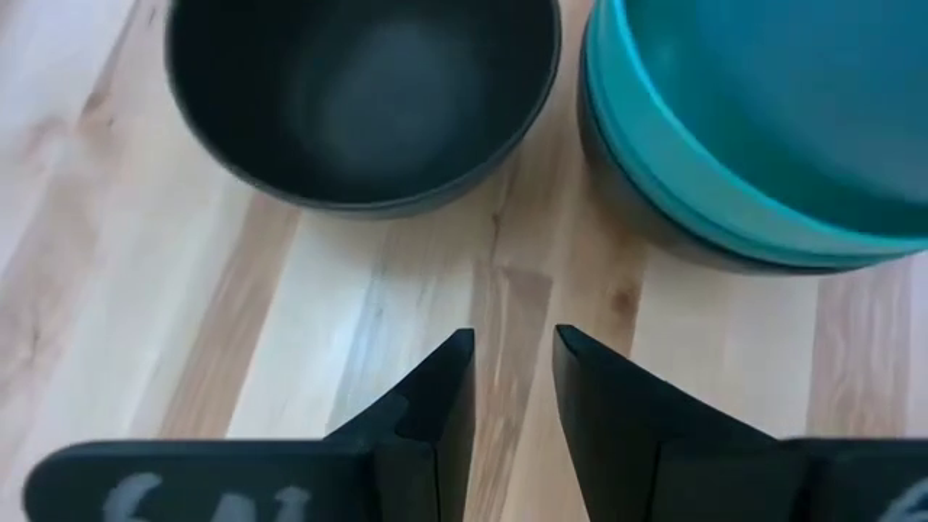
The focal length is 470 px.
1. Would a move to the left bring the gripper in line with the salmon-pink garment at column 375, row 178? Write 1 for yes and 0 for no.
I don't see a salmon-pink garment.
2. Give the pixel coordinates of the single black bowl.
column 363, row 94
